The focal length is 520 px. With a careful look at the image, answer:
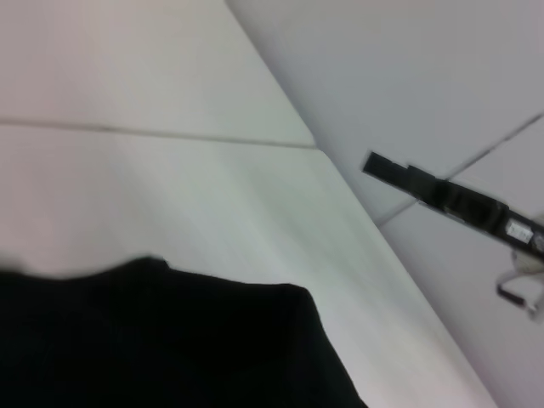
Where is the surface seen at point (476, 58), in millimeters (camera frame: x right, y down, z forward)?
(312, -222, 777)

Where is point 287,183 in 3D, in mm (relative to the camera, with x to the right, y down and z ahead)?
(28, -32, 685)

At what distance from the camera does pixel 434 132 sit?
0.816 meters

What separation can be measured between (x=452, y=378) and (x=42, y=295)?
1.925 ft

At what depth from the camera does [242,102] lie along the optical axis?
2.410 ft

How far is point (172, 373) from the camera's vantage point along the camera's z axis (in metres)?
0.336

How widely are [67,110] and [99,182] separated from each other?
73 mm

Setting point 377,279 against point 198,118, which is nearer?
point 198,118

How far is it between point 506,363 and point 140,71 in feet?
2.222

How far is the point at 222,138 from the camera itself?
61.9 cm

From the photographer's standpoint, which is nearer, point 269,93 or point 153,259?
point 153,259

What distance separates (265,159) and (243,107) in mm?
95

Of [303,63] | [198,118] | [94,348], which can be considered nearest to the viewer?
[94,348]

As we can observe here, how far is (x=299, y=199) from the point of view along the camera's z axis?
0.684 m

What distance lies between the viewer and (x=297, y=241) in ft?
1.984

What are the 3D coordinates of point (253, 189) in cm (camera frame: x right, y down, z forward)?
(-1.5, -2.1, 60.1)

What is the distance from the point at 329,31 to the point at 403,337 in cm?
51.4

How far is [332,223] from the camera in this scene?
0.720 m

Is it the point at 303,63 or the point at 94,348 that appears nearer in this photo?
the point at 94,348

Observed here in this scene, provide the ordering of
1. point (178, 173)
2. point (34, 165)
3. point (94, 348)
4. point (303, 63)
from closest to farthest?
point (94, 348) < point (34, 165) < point (178, 173) < point (303, 63)

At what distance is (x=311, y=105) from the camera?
0.908 meters

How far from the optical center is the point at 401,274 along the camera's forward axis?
805mm

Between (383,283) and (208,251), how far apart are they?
35.0 centimetres
